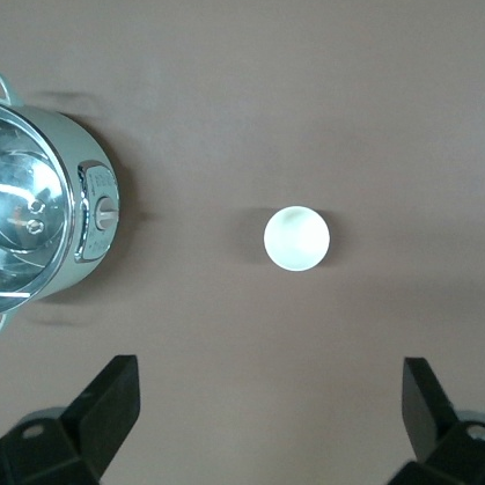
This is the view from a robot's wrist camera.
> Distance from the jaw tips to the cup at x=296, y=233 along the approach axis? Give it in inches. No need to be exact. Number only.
15
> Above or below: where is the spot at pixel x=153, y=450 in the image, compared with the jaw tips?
below
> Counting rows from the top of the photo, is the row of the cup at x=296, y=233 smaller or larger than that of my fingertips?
smaller
